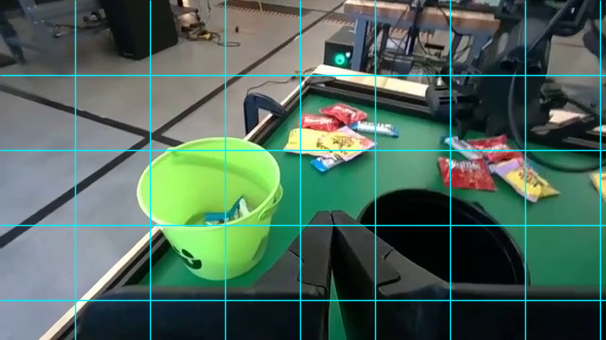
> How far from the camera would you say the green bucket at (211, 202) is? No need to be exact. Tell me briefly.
Around 0.4 m.
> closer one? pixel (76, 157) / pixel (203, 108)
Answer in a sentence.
It looks like pixel (76, 157) is nearer.
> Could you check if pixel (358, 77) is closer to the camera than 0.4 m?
No
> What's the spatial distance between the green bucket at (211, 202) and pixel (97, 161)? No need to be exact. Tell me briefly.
About 1.8 m, straight-line.
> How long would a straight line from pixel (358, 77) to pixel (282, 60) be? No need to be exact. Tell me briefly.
Around 2.6 m, point to point.
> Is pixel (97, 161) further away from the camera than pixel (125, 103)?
No
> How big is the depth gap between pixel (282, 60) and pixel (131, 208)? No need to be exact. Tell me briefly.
1.6 m.
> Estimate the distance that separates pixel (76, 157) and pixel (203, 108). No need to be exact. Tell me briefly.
roughly 0.9 m
